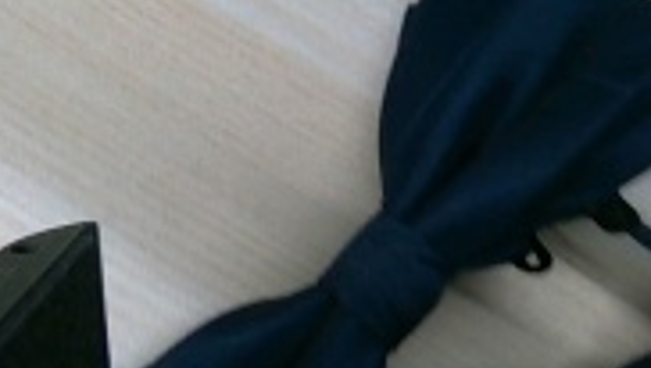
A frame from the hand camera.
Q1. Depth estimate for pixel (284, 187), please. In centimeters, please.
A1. Estimated at 14 cm.

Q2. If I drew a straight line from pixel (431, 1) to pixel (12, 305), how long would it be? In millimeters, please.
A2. Looks like 90 mm.

